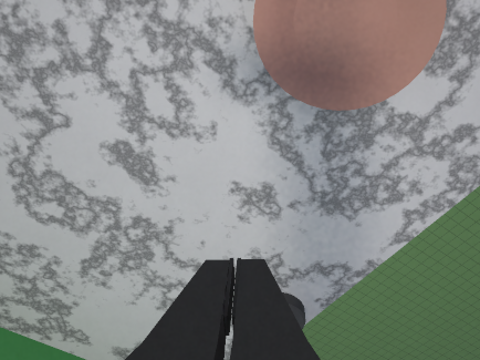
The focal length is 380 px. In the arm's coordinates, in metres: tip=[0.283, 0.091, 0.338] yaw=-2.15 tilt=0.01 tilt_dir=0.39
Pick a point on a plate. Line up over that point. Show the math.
Plate: pixel (350, 12)
Going straight down, the gripper lands at: (262, 28)
Error right in the picture: about 0.085 m
Error up in the picture: about 0.011 m
Picture right, in the arm's axes = (cos(yaw), sin(yaw)) = (cos(-2.15), sin(-2.15)) = (-0.547, -0.837)
Picture up, in the arm's axes = (-sin(yaw), cos(yaw)) = (0.837, -0.547)
Move = error right * picture right + error up * picture up = 0.085 * (-0.547, -0.837) + 0.011 * (0.837, -0.547) = (-0.037, -0.077) m
Goal = tip + move = (0.283, 0.091) + (-0.037, -0.077) = (0.246, 0.014) m
Distance to move = sqrt((-0.037)^2 + (-0.077)^2) = 0.085 m
Lined up before the move (within 0.02 m)? 0.085 >= 0.02, so no
